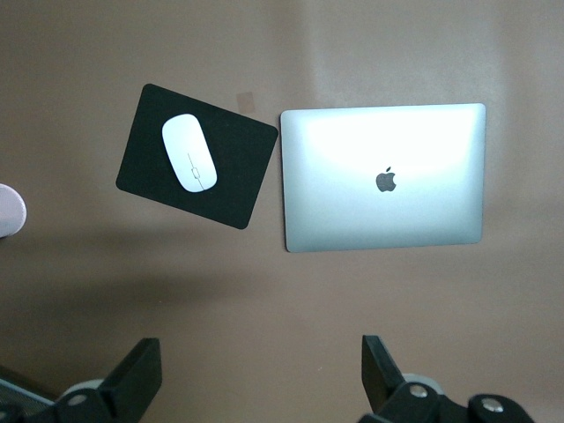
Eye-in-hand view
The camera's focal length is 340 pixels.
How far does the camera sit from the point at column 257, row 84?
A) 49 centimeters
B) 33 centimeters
A

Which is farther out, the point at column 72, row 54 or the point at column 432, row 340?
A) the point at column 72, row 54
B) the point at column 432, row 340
B

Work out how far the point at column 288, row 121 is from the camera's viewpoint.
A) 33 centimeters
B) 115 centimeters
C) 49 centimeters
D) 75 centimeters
C

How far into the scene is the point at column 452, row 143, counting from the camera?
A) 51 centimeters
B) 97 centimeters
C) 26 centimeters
A

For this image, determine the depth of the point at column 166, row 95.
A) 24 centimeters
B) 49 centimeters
B

